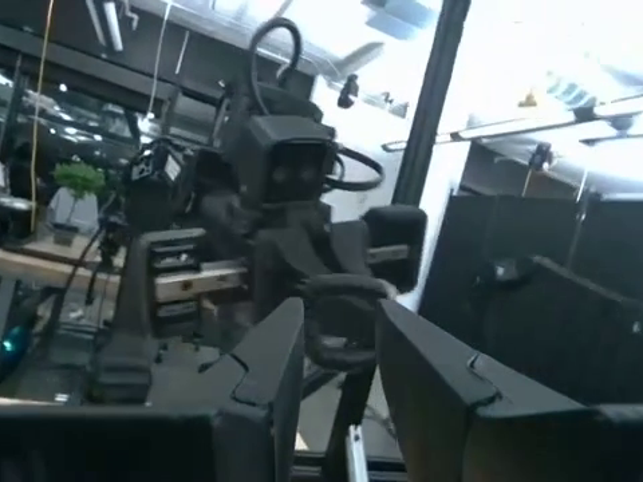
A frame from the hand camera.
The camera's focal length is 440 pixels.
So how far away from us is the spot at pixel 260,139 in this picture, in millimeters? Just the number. 245
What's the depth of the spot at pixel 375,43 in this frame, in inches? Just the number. 156.8
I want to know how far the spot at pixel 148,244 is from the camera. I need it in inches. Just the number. 8.2
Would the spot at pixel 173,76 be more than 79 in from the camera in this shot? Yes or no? Yes.
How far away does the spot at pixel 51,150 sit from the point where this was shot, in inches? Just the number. 151.1
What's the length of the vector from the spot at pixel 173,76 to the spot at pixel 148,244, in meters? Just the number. 4.518
